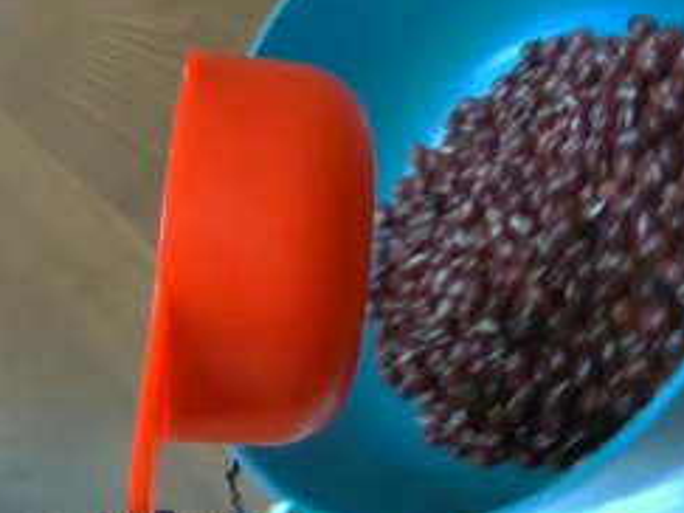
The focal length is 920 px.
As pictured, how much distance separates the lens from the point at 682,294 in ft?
0.710

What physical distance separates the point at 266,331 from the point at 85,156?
489 mm

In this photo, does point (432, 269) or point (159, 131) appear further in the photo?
point (159, 131)

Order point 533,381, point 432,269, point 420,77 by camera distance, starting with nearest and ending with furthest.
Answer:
point 533,381
point 432,269
point 420,77

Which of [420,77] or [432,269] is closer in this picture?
[432,269]

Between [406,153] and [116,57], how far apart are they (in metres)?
0.344

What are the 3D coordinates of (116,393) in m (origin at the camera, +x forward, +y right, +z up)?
(0.469, -0.118, -0.072)

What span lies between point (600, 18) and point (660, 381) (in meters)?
0.103

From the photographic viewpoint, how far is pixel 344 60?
11.28 inches

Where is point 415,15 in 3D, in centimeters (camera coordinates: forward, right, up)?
(28.1, 2.1, 7.2)

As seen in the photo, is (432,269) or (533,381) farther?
(432,269)

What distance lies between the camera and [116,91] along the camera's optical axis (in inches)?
22.42

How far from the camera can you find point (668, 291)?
21.8cm

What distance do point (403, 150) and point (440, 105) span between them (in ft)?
0.059

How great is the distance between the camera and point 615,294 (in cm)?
22.5

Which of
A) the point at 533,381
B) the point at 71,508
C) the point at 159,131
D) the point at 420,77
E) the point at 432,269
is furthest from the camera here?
the point at 159,131

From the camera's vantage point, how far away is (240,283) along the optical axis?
0.376ft

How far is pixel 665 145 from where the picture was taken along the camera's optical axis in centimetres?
22.8

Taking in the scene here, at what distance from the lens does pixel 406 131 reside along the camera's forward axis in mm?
299

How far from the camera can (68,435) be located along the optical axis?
489mm

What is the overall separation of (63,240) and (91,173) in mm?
47

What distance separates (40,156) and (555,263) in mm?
477

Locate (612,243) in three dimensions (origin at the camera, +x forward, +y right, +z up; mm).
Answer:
(228, 61, 3)
